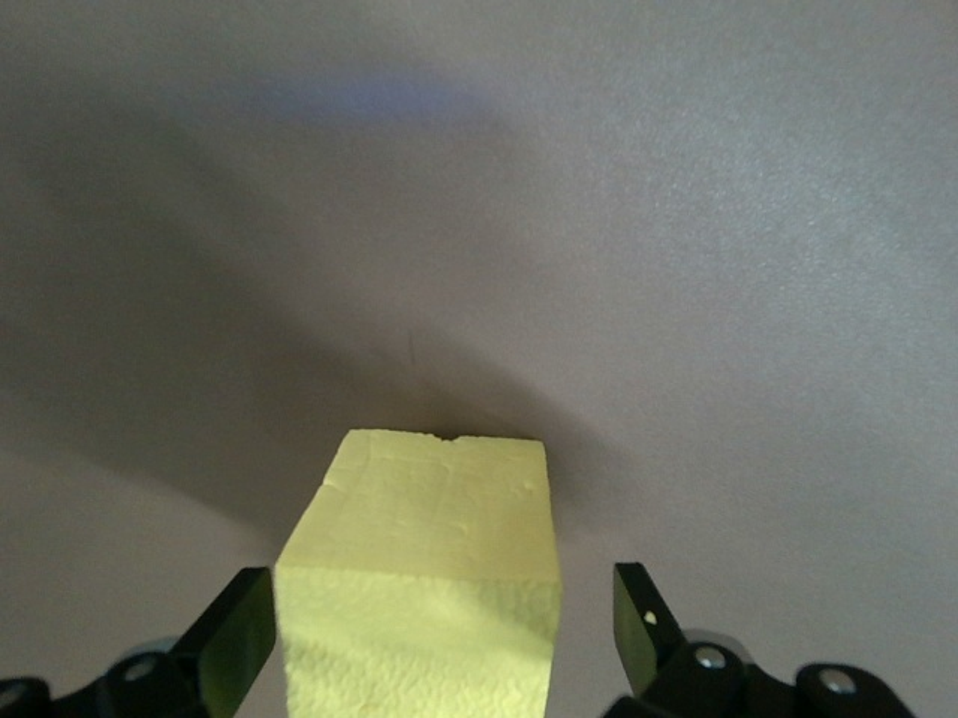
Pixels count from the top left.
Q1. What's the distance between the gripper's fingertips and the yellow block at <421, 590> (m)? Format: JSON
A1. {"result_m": 0.051}

